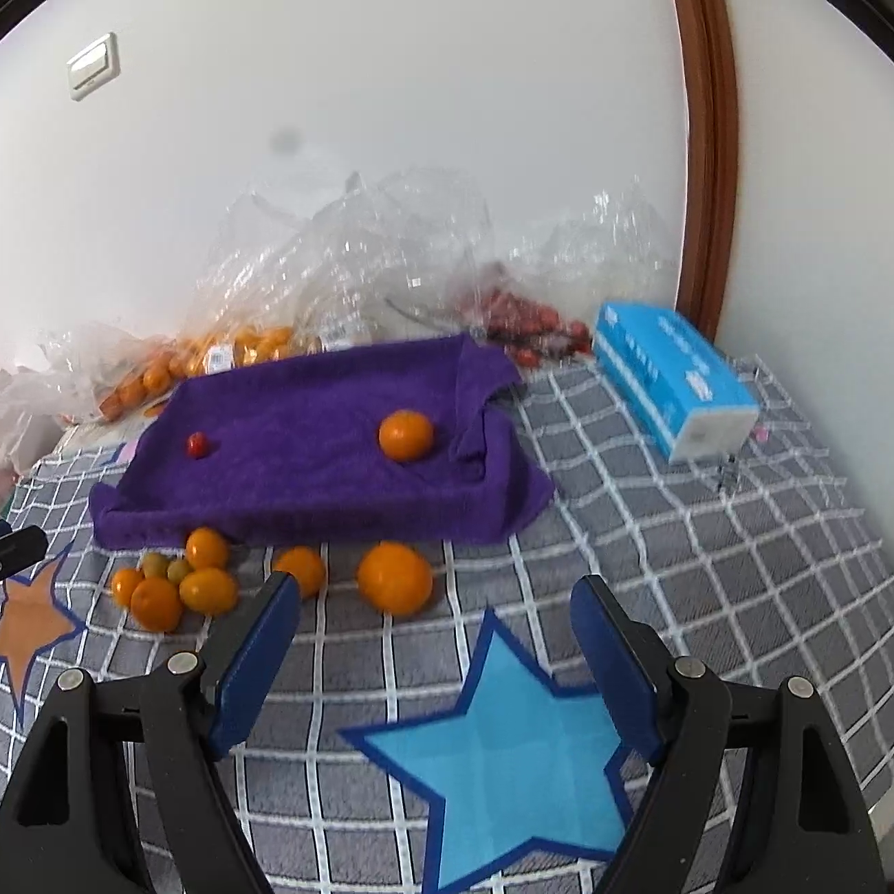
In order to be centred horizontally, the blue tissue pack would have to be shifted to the left.
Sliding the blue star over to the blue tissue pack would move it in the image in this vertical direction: up.
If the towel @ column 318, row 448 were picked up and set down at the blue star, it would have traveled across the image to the right.
